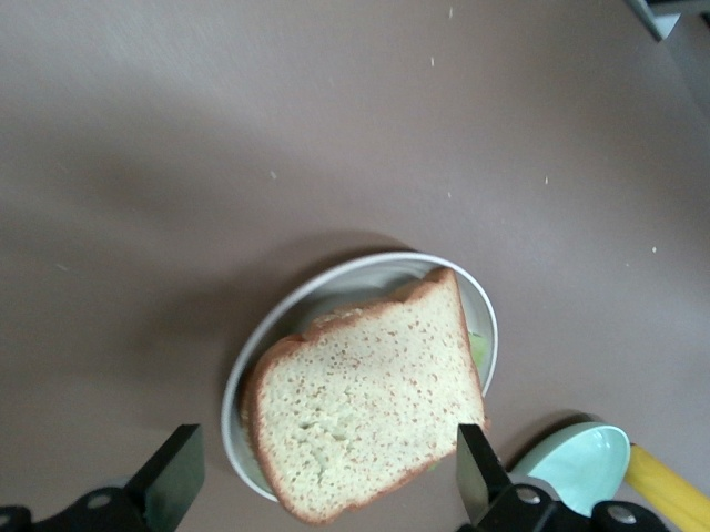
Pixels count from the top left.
1. How far from the camera would you say the spot at pixel (683, 338) is, in inches?
It's roughly 20.1in from the lens.
2. How far from the camera would you say the spot at pixel (563, 121) is, in inches?
It's roughly 12.0in from the lens.
3. How far from the camera would you say the spot at pixel (219, 167) is, in inches?
It's roughly 8.7in from the lens.
4. How far from the camera would you say the spot at pixel (453, 309) is, in inches?
It's roughly 11.1in from the lens.
5. How far from the camera would you say the spot at pixel (104, 278) is, in inches?
It's roughly 8.5in from the lens.
6. How far from the camera would you say the spot at pixel (558, 433) is, in inches?
It's roughly 17.8in from the lens.
7. What is the distance between the camera and the spot at pixel (56, 20), in inches?
That's 6.8in.
